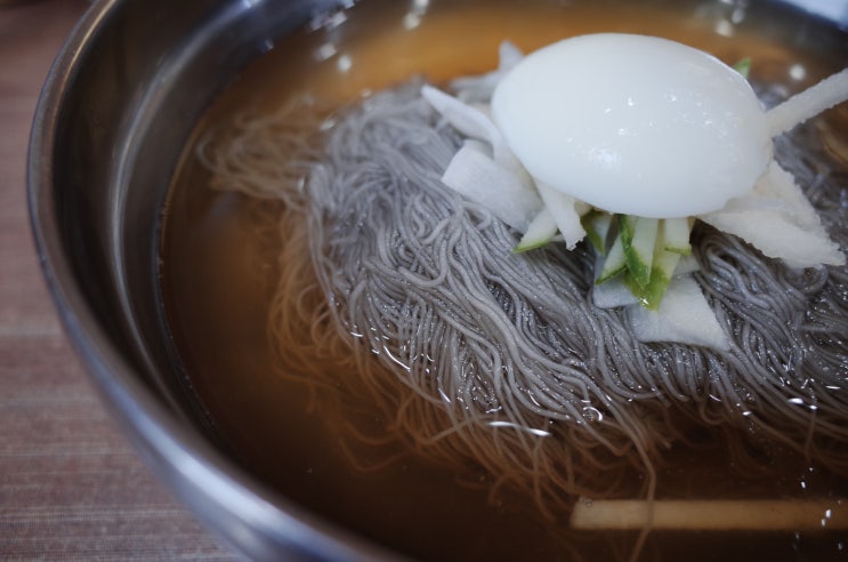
What's the camera's distance to the cucumber slice @ (656,273)? Estimated at 21.5 cm.
